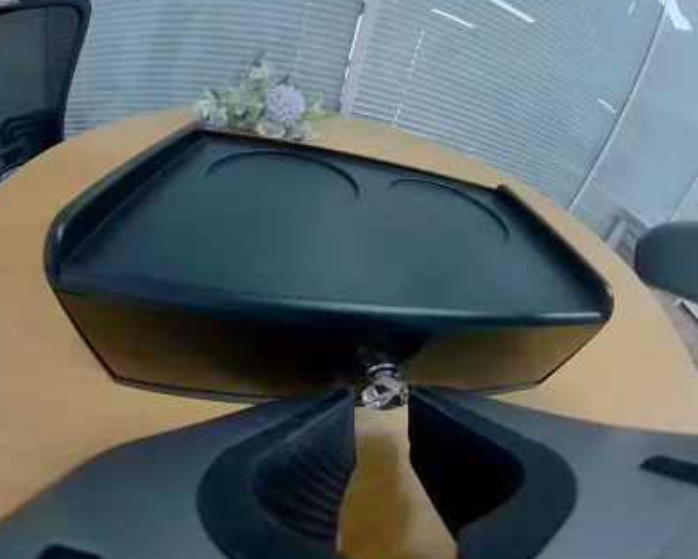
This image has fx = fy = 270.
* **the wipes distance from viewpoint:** not in this picture
* **the point at x=355, y=239-to-point at x=596, y=201 depth gap:** 0.836 m
* **small metal knob (x, y):** x=380, y=387
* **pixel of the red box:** red box not found
